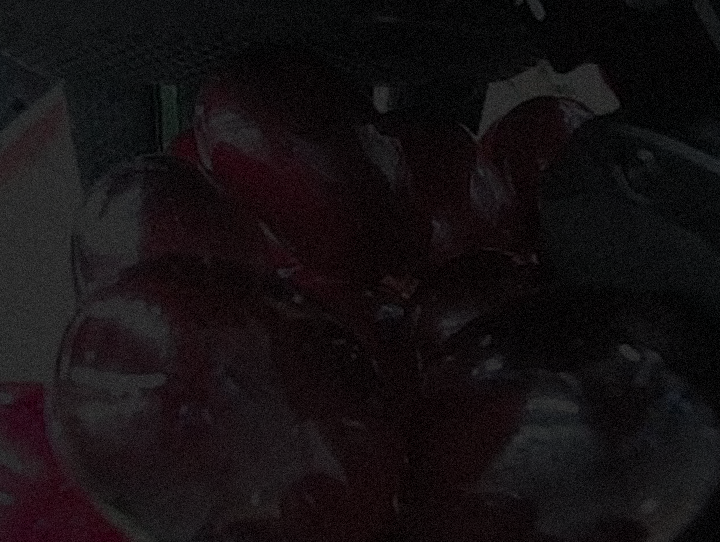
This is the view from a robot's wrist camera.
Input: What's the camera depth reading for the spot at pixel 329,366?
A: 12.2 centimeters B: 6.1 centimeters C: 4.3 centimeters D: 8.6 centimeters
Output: B
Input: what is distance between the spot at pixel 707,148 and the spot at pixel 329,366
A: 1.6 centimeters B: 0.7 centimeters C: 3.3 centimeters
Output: C
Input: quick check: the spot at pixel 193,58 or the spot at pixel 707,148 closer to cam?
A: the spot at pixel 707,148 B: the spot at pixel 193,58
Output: A
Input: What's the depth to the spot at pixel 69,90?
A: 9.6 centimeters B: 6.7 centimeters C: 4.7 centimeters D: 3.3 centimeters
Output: A
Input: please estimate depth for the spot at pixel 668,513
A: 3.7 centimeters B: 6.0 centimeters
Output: B
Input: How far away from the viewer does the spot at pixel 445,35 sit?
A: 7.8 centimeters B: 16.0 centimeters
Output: A
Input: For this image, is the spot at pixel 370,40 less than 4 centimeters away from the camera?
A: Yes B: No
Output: B
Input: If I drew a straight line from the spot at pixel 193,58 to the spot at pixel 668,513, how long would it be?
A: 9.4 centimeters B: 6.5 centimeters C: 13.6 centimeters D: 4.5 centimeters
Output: B
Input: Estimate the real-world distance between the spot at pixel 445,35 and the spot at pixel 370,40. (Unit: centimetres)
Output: 0.8 centimeters
